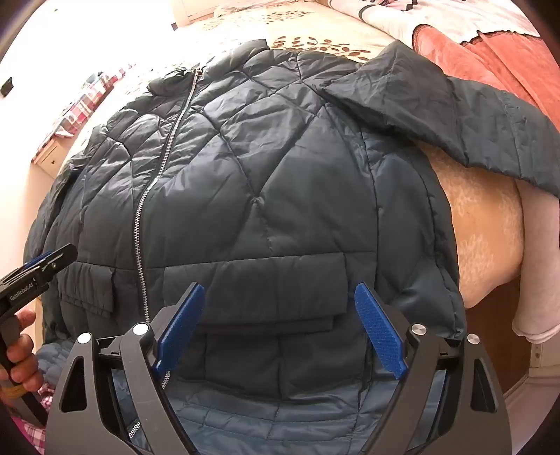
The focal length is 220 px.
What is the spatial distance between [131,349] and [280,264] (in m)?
0.111

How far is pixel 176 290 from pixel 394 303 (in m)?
0.170

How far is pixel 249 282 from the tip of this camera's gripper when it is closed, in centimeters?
3.0

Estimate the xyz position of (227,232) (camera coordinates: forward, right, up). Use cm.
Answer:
(16.1, -3.9, -0.2)

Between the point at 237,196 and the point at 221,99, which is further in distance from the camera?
the point at 221,99

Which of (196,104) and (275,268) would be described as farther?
(196,104)

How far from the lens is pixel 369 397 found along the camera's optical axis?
0.384 feet

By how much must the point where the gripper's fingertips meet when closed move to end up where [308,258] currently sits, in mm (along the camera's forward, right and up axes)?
(20, 19, 17)

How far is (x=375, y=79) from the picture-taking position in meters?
0.171

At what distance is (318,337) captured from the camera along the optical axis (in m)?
0.145

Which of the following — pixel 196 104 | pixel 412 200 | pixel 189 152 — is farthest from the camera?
pixel 196 104

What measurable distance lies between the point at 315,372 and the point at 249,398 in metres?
0.066

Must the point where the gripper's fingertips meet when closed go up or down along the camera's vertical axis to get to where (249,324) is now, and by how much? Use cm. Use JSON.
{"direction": "down", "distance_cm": 3.4}

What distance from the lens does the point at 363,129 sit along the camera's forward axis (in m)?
0.193

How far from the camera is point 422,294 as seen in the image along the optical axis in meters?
0.134

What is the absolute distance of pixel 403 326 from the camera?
0.232 feet

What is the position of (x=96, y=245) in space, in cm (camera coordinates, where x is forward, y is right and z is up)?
(17.6, -20.1, -1.7)

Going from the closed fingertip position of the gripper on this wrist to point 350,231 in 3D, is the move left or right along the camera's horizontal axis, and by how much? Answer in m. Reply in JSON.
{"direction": "right", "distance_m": 0.050}

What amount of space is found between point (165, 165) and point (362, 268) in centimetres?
22.8

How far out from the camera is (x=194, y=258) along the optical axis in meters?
0.159

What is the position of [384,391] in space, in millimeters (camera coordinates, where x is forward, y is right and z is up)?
(116, 80, -122)

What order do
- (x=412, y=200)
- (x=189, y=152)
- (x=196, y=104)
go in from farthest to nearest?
(x=196, y=104), (x=189, y=152), (x=412, y=200)

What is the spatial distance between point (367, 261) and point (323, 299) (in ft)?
0.137

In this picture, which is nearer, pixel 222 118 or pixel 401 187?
pixel 401 187

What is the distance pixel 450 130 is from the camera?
15.5 cm

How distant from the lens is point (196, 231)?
16.3cm
